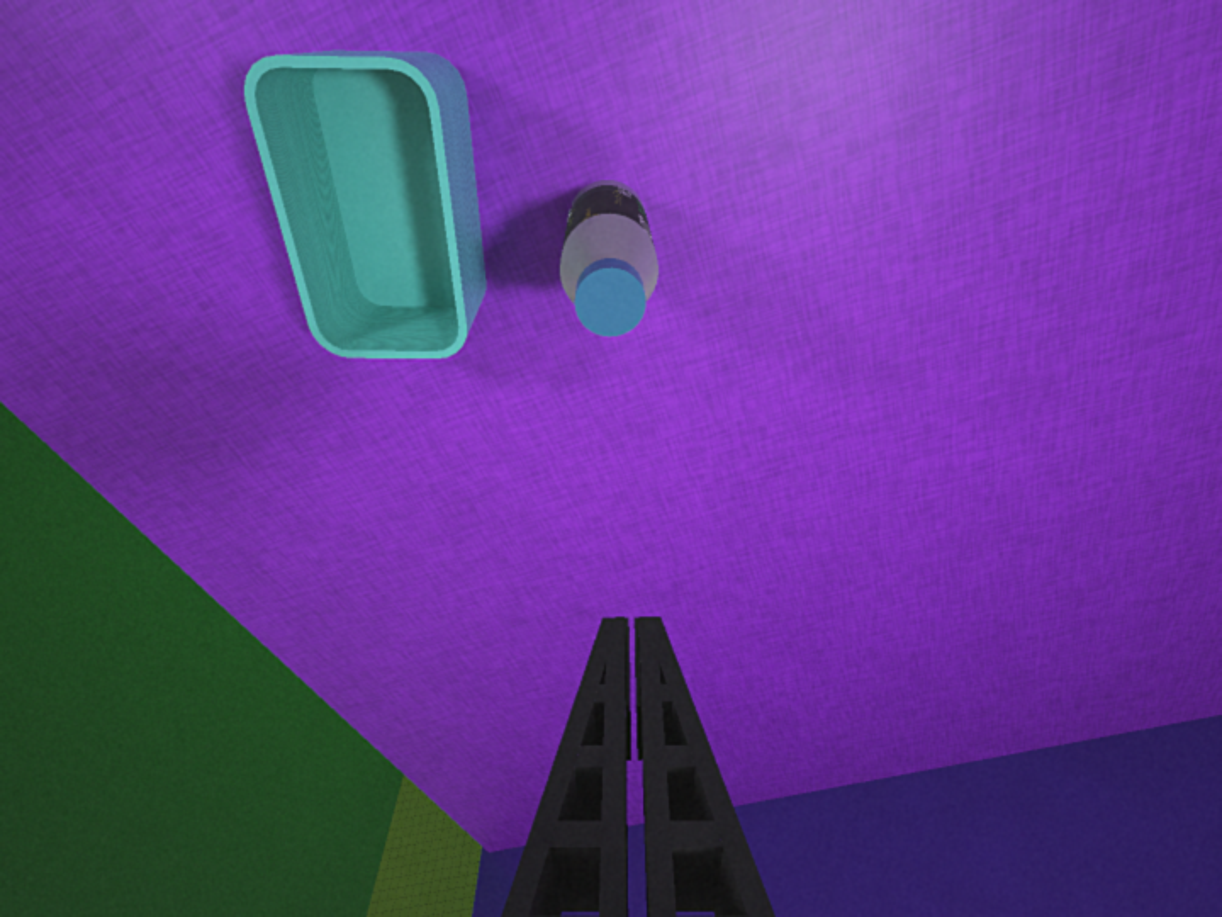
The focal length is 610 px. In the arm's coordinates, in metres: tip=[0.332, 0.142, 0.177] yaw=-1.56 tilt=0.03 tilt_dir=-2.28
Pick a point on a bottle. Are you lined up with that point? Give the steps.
Bottle: at (608, 258)
Spot straight below the gripper: (615, 314)
Gap right in the picture ≈ -0.002 m
Gap up in the picture ≈ 0.020 m
Picture right, in the arm's axes = (cos(yaw), sin(yaw)) = (cos(-1.56), sin(-1.56)) = (0.011, -1.000)
Picture up, in the arm's axes = (-sin(yaw), cos(yaw)) = (1.000, 0.011)
Move = gap right × picture right + gap up × picture up = -0.002 × (0.011, -1.000) + 0.020 × (1.000, 0.011) = (0.020, 0.002) m
Target = tip + move = (0.332, 0.142) + (0.020, 0.002) = (0.352, 0.144) m
Length of the move = √(0.020² + 0.002²) = 0.02010 m
Lined up (within 0.02 m)? 0.02010 ≥ 0.02, so no
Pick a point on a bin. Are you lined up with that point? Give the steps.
Bin: at (374, 196)
Spot straight below the gripper: (615, 314)
Gap right in the picture ≈ -0.135 m
Gap up in the picture ≈ 0.023 m
Picture right, in the arm's axes = (cos(yaw), sin(yaw)) = (cos(-1.56), sin(-1.56)) = (0.011, -1.000)
Picture up, in the arm's axes = (-sin(yaw), cos(yaw)) = (1.000, 0.011)
Move = gap right × picture right + gap up × picture up = -0.135 × (0.011, -1.000) + 0.023 × (1.000, 0.011) = (0.022, 0.135) m
Target = tip + move = (0.332, 0.142) + (0.022, 0.135) = (0.354, 0.277) m
Length of the move = √(0.022² + 0.135²) = 0.137 m
Lined up (within 0.02 m)? 0.137 ≥ 0.02, so no
